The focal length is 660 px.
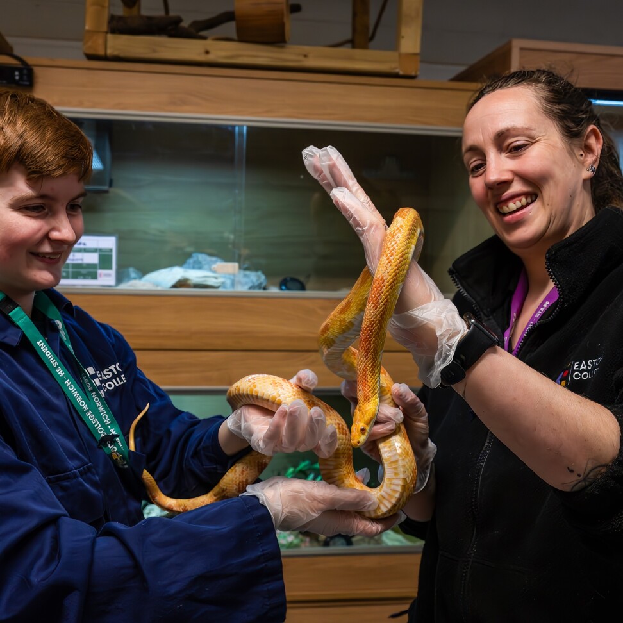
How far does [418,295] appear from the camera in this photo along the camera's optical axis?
102 cm

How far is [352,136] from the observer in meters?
2.68

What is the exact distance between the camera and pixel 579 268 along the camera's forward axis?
1.17 meters

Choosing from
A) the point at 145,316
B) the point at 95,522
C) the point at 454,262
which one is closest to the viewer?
the point at 95,522

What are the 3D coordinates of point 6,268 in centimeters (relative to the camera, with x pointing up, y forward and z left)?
(7, 107, 50)

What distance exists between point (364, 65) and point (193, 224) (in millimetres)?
937

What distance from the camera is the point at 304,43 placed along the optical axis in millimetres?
3174

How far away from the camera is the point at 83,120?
8.09 feet

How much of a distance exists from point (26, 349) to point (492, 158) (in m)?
0.93

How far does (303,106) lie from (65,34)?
4.35 ft

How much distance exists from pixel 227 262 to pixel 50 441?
1774 millimetres

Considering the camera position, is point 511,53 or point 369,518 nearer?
point 369,518

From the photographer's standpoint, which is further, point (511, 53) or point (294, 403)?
point (511, 53)

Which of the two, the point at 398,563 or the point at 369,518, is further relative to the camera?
the point at 398,563

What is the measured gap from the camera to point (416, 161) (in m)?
2.77

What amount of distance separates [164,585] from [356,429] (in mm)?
398

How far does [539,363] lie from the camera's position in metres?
1.21

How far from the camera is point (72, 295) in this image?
7.93 feet

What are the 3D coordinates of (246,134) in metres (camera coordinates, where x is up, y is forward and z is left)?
(0.70, 2.64, 0.26)

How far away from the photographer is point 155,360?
2443 millimetres

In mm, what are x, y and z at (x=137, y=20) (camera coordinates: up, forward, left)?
(1061, 2412, 635)

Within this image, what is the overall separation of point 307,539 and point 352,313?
65.3 inches

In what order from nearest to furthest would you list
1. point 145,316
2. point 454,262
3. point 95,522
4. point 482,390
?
1. point 482,390
2. point 95,522
3. point 454,262
4. point 145,316
